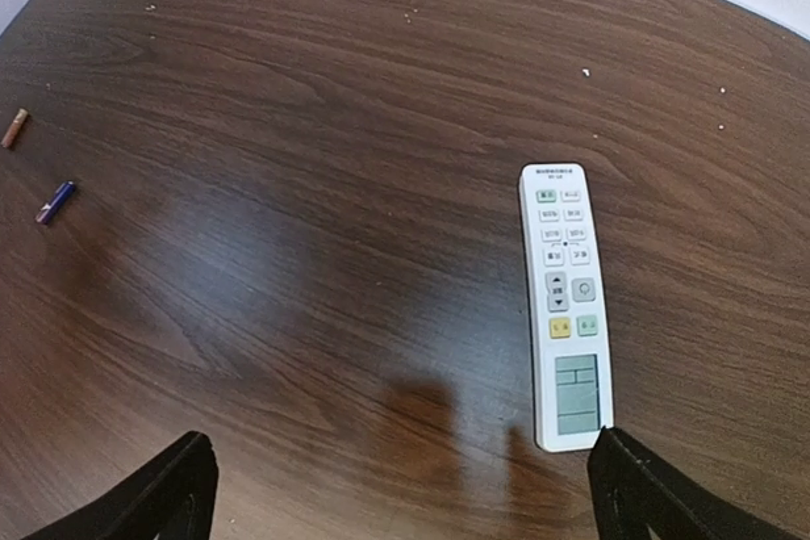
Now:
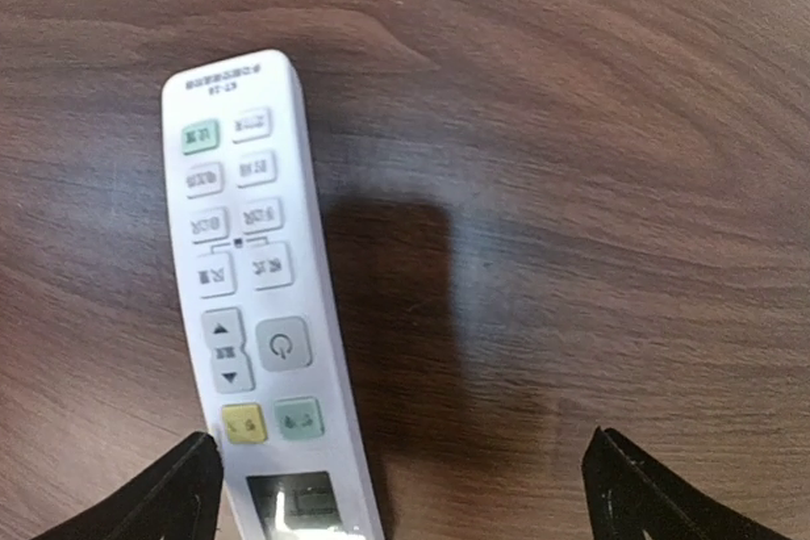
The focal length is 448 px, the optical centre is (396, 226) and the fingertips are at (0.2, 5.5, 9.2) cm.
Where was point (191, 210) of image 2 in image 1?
[543, 227]
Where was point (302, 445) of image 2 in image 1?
[587, 339]
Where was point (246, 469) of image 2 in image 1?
[556, 352]
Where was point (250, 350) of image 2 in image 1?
[568, 291]
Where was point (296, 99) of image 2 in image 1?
[587, 188]
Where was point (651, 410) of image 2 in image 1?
[733, 362]
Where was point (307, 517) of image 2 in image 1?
[579, 385]
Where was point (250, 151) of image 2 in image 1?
[571, 206]
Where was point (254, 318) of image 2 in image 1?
[570, 277]
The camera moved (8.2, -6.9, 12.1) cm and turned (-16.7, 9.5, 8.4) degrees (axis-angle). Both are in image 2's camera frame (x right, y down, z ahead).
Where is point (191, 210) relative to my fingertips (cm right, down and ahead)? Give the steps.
Same point in image 1: (543, 227)
Lens distortion: too large to triangulate
Depth by eye ≈ 9.9 cm
Right of the camera ≈ -4.9 cm
Down from the camera ≈ -0.4 cm
Offset = (right, down, depth) - fingertips = (-4.9, -0.4, 9.9) - (0.2, 5.5, 9.2) = (-5.1, -5.9, 0.7) cm
Would the fingertips close on that exact spot? no
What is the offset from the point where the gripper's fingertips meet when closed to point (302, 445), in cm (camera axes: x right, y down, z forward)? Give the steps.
Same point in image 1: (587, 339)
Lens distortion: large, but it has little effect on this depth
Without the rotation = (587, 339) rotated by (16.7, -9.5, -8.4) degrees = (505, 182)
Parallax in y = 182 - 445 = -263 px
Pixels from centre = 182 - 226 = -44 px
Depth = (focal length × move down - pixels from centre × move ahead) / parallax = (448 × (-6.9) - (-44) × 12.1) / (-263) = (-3091.2 - (-532.4)) / (-263) = -2558.8 / (-263) = 9.7 cm
Right of the camera ≈ -2.3 cm
Down from the camera ≈ 5.3 cm
Offset = (right, down, depth) - fingertips = (-2.3, 5.3, 9.7) - (0.2, 5.5, 9.2) = (-2.5, -0.2, 0.5) cm
Would the fingertips close on that exact spot? maybe
